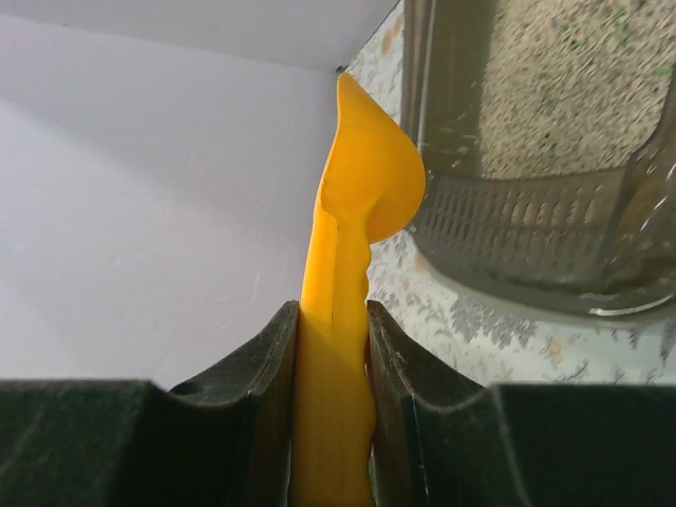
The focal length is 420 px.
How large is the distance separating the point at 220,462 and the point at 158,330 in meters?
0.85

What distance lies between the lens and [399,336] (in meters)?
0.11

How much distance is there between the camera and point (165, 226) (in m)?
0.82

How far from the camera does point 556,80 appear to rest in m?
0.29

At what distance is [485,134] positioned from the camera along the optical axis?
37.9 cm

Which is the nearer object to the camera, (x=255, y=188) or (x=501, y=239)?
(x=501, y=239)

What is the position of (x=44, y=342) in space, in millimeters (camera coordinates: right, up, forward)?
(-543, -156, 758)

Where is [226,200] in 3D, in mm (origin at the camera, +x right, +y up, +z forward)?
(-231, 120, 857)

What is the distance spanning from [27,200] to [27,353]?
279 millimetres

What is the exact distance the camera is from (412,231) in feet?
1.15

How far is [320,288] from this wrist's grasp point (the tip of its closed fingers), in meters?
0.02

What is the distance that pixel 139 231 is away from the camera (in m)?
0.81

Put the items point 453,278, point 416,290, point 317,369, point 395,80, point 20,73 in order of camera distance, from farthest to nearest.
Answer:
point 20,73 → point 395,80 → point 416,290 → point 453,278 → point 317,369

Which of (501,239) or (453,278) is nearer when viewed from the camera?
(501,239)

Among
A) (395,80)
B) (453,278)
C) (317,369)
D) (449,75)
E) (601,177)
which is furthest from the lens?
(395,80)

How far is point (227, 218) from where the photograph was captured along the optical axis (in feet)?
2.82

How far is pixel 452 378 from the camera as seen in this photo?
82mm

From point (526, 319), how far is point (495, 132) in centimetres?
16.3

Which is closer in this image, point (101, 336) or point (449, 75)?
point (449, 75)

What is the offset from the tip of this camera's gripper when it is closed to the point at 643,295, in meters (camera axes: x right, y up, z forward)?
(0.131, 0.003, 0.025)

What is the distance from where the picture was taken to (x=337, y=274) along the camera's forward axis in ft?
0.46

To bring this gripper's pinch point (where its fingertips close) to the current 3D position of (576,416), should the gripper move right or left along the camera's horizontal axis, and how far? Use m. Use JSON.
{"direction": "right", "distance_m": 0.020}

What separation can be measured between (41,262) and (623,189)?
88.5 cm

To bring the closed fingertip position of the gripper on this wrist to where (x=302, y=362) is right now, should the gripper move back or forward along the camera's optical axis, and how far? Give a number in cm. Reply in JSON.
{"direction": "back", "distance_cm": 3.0}

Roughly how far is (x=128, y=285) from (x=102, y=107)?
1.123 ft

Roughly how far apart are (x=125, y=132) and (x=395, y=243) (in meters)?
0.58

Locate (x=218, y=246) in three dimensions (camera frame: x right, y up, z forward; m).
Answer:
(-0.248, 0.024, 0.856)
